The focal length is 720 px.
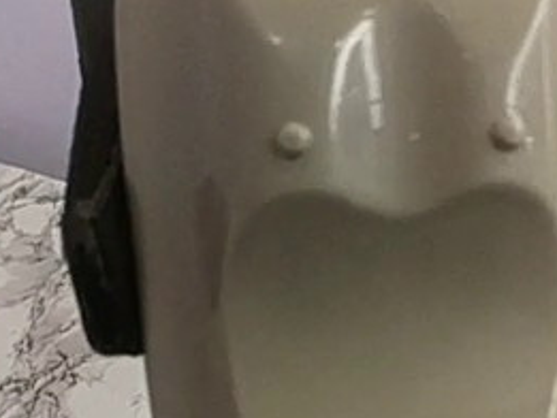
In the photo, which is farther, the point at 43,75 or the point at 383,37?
the point at 43,75

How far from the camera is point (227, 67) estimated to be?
0.063 m

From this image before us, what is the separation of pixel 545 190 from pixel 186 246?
0.109 ft

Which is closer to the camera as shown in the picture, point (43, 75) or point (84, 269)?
point (84, 269)

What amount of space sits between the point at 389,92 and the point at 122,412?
46.7 centimetres

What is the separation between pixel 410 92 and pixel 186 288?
2.7cm

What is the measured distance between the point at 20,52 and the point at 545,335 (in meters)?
0.771

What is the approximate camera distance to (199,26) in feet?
0.211

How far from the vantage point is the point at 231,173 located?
0.211 ft

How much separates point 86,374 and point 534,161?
1.627 feet

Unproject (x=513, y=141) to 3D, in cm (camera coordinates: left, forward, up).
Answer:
(-2.0, 6.1, 0.6)

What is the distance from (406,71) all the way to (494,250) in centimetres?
1.8

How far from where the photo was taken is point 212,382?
68mm

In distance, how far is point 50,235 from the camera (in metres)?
0.649

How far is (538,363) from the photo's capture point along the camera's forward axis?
63 millimetres

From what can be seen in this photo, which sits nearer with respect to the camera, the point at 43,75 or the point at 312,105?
the point at 312,105

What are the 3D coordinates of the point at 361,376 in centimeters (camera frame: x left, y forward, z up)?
(-0.8, 6.5, -1.5)

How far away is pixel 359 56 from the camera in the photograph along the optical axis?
62 mm

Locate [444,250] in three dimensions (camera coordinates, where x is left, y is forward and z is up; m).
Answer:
(-0.015, 0.063, -0.004)

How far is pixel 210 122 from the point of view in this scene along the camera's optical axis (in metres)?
0.065

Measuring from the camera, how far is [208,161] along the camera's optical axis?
0.214 ft
